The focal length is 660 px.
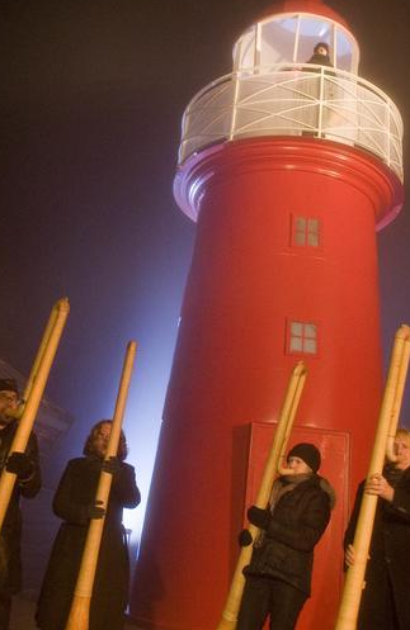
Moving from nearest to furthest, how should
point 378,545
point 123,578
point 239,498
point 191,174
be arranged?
point 378,545
point 123,578
point 239,498
point 191,174

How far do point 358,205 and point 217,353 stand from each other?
3.33 m

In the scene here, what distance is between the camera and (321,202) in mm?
10207

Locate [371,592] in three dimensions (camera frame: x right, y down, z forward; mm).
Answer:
(1123, 1880, 4540)

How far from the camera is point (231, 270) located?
396 inches

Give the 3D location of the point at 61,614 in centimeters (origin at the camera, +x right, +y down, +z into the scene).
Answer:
(-112, 233, 514)

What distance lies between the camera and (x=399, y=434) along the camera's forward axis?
16.7ft

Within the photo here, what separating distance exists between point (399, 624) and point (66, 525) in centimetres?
265

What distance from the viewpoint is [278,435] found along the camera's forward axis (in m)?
5.46

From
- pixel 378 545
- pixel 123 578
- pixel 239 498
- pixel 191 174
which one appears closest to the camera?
pixel 378 545

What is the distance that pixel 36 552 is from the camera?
15.0 m

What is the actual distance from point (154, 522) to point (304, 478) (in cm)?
490

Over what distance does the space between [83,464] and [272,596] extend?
73.7 inches

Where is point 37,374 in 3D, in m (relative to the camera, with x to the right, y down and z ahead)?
(-1.11, 0.40, 4.36)

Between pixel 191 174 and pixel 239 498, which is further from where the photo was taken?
pixel 191 174

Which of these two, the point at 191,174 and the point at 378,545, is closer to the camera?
the point at 378,545

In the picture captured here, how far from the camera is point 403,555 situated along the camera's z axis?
4552mm

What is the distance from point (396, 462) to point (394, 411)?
0.72m

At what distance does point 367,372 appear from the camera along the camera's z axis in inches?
385

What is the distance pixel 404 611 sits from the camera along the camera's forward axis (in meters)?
4.38

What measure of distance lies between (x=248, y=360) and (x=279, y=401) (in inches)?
29.0

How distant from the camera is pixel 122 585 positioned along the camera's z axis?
545 centimetres
